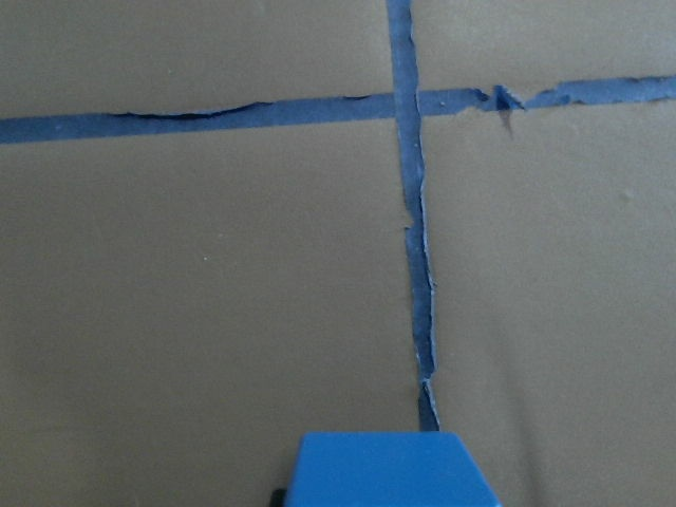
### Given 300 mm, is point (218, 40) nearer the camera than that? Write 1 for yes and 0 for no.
1

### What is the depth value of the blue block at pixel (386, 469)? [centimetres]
about 12.8 cm

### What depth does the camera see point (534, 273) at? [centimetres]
about 19.3 cm

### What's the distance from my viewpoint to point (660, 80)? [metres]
about 0.196 m

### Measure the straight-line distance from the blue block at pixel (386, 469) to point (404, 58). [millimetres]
about 155 mm

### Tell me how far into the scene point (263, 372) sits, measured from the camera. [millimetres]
about 194 mm

